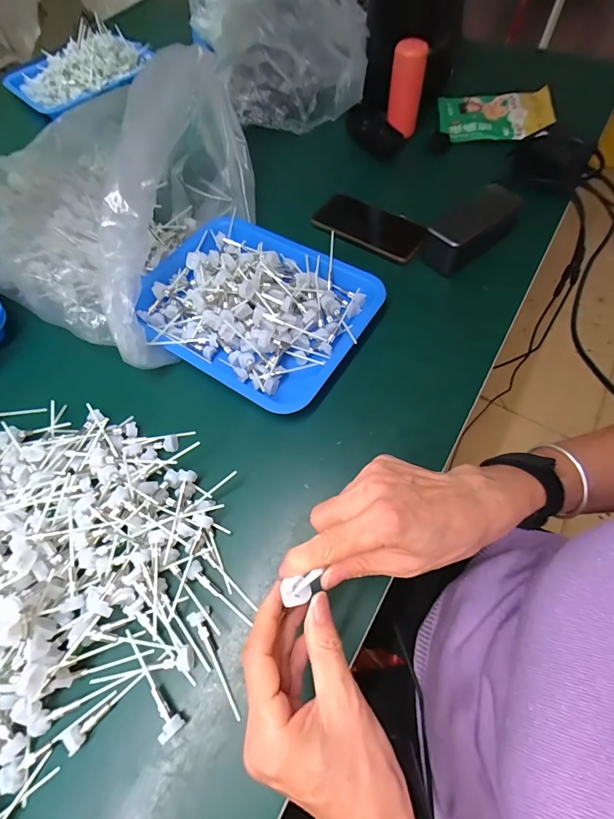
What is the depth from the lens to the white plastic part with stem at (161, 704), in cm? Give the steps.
Edges: (128, 630), (165, 744)
Physical size across the line of sight ≈ 9.7 cm
Size in pixels = √((165 − 128)² + (744 − 630)²) = 120 px
Focal length ≈ 380 px
Distance from the camera = focal length × physical size / size in pixels = 380 × 9.7 / 120 = 30.7 cm
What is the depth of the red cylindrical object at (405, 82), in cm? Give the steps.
Edges: (414, 37), (397, 132)
Physical size across the line of sight ≈ 15.0 cm
Size in pixels = √((414 − 397)² + (132 − 37)²) = 97 px
Distance from the camera = focal length × physical size / size in pixels = 380 × 15.0 / 97 = 58.8 cm
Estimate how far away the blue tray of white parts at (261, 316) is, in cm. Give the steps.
Edges: (158, 264), (339, 366)
Physical size across the line of sight ≈ 25.3 cm
Size in pixels = √((339 − 158)² + (366 − 264)²) = 208 px
Distance from the camera = focal length × physical size / size in pixels = 380 × 25.3 / 208 = 46.2 cm
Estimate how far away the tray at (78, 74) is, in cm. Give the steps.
Edges: (4, 85), (152, 51)
Physical size across the line of sight ≈ 30.8 cm
Size in pixels = √((152 − 4)² + (85 − 51)²) = 152 px
Distance from the camera = focal length × physical size / size in pixels = 380 × 30.8 / 152 = 77.0 cm
